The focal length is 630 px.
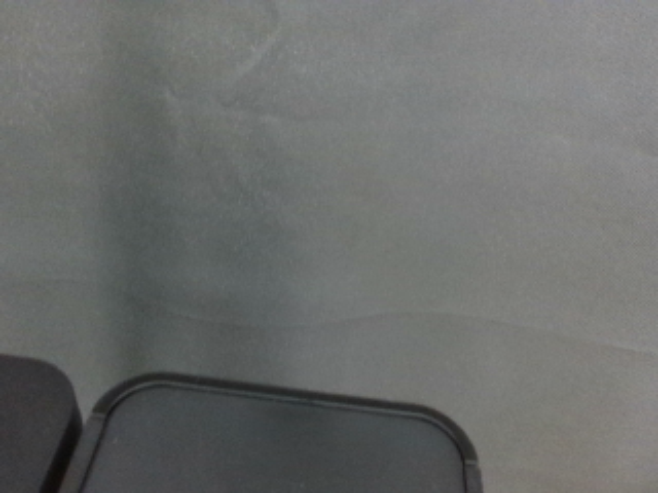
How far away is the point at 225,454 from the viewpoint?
0.610 feet

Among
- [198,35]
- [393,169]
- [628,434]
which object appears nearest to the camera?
[198,35]

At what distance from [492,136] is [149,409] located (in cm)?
21.8

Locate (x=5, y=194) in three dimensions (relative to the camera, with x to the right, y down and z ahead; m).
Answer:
(-0.175, -0.027, 0.333)

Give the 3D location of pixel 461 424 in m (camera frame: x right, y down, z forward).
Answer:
(0.086, 0.125, 0.442)

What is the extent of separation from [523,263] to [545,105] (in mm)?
96

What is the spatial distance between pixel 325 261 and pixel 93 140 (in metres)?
0.135

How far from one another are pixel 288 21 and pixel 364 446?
0.593 feet

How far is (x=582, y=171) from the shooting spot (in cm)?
33.8

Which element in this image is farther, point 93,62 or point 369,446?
point 93,62

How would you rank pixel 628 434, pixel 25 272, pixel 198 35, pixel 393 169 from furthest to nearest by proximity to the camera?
pixel 628 434, pixel 25 272, pixel 393 169, pixel 198 35

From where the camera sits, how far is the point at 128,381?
20.0cm

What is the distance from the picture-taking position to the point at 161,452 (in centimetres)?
18.3

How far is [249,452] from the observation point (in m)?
0.187

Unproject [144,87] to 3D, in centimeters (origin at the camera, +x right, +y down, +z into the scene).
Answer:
(-9.0, -7.4, 29.5)

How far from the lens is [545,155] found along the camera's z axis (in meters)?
0.333

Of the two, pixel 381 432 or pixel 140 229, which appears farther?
pixel 140 229

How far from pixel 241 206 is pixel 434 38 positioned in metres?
0.125

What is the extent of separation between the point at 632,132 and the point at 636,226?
0.188ft

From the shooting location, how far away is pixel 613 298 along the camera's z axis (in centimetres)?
38.2

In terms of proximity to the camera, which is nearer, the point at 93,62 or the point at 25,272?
the point at 93,62

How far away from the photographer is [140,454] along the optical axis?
18.2 cm

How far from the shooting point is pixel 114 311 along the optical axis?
0.373 m
